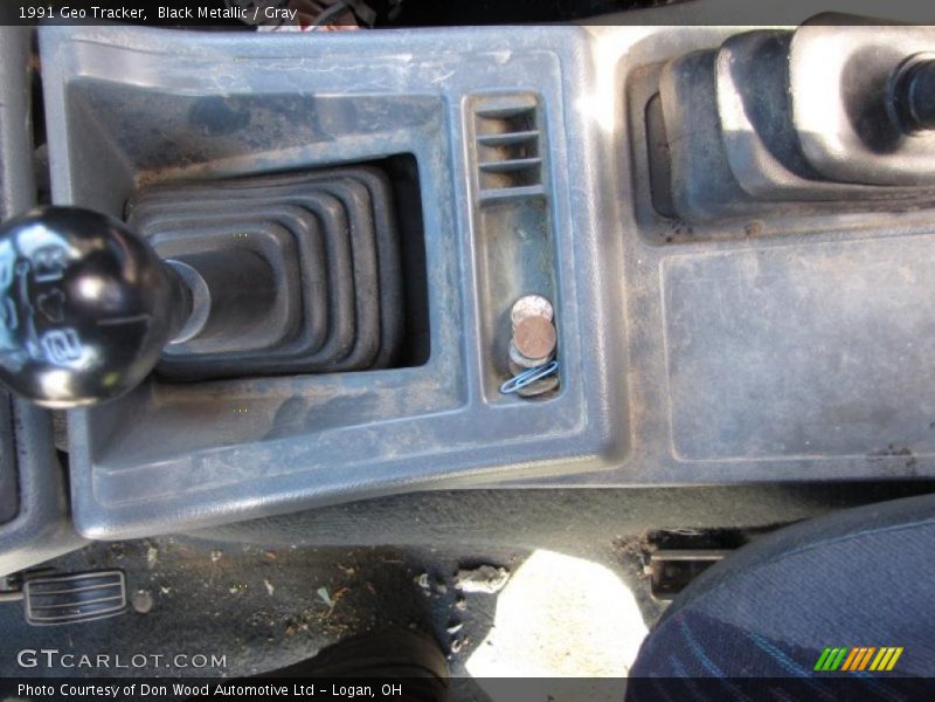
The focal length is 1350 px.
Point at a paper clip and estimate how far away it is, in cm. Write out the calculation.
Position in the image: (528, 377)
Endpoints: (500, 391), (558, 364)
Span in the image = sqrt((558 - 500)^2 + (391 - 364)^2) = 64 px
Real span: about 3.1 cm
Depth = focal length * real span / span in the image = 1350 * 3.1 / 64 = 65.4 cm
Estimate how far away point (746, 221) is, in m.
0.691
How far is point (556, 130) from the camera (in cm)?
65.8
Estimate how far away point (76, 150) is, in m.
0.658
